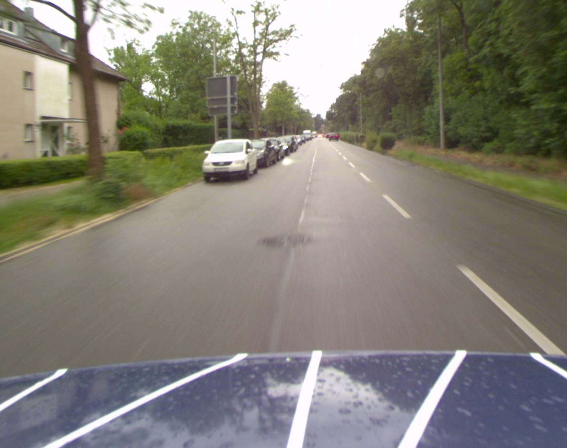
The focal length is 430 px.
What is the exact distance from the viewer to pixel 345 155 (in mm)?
27881

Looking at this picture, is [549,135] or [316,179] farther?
[549,135]

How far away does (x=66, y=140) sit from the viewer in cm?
2225

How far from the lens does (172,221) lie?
9182 mm

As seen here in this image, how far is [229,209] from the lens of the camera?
10.3 meters

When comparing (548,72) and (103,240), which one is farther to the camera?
(548,72)

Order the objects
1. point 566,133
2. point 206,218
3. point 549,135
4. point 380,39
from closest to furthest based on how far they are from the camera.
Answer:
point 206,218 < point 566,133 < point 549,135 < point 380,39

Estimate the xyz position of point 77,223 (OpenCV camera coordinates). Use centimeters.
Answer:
(-405, -8, 903)

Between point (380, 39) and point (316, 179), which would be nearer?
point (316, 179)

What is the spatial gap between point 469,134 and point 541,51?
11620 mm

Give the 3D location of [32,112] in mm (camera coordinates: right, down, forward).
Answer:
(-12585, -5711, 21919)

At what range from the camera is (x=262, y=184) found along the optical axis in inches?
589

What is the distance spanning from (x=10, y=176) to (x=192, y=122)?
2426 centimetres

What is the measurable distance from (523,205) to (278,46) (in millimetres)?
29551

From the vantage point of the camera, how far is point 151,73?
174 ft

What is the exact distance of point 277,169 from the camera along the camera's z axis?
2073 cm

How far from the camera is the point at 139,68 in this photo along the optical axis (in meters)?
54.6

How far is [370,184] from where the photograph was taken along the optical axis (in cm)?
1318

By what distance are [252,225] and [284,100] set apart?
55.2 m

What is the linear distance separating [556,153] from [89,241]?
18083mm

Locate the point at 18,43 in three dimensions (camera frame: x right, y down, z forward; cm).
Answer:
(-1303, -894, 2081)

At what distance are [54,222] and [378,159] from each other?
18.3 meters

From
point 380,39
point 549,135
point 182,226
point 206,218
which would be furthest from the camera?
point 380,39
